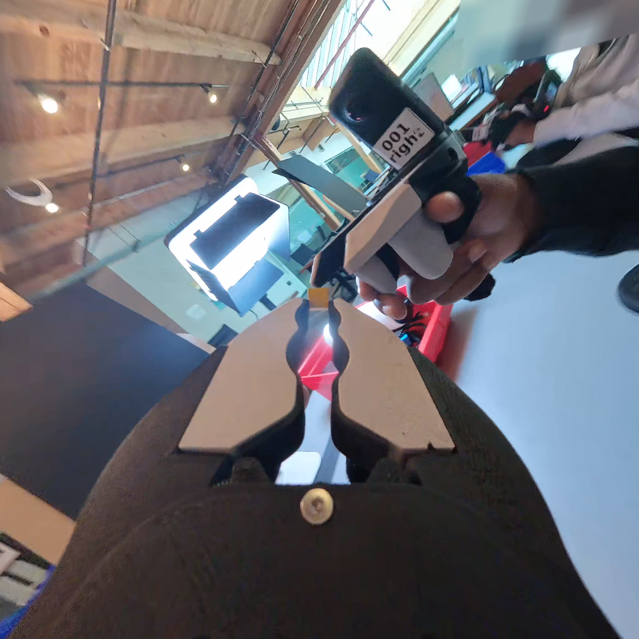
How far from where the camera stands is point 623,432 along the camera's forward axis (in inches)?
9.09

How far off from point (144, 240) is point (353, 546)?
18.619 feet

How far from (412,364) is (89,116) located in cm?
429.2

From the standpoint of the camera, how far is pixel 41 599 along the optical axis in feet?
0.137

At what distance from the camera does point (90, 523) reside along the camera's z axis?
5.0 centimetres

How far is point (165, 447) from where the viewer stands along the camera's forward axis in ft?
0.207

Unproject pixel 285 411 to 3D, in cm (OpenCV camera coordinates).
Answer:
(-0.9, 2.5, 7.2)

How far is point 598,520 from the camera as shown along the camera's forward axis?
0.675 feet

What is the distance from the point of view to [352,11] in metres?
4.553

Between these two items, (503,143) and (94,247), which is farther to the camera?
(94,247)

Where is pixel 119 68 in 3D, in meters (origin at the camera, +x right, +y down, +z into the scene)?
(-1.994, -2.496, 2.734)

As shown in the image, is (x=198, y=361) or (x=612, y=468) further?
(x=198, y=361)

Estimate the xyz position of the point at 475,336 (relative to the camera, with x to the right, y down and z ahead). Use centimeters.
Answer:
(25.5, 2.9, 44.3)

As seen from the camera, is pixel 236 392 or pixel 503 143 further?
pixel 503 143

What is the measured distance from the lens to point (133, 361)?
490mm

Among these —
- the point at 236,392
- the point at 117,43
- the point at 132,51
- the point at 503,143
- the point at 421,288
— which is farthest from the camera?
the point at 132,51

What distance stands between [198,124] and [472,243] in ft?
17.536

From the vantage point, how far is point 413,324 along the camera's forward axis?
534mm

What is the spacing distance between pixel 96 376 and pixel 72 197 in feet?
14.739

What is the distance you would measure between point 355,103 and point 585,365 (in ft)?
1.130

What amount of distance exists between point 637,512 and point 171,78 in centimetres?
479.0

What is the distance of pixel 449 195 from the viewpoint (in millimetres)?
152

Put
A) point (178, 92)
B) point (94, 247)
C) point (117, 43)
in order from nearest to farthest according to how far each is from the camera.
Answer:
point (117, 43) < point (178, 92) < point (94, 247)
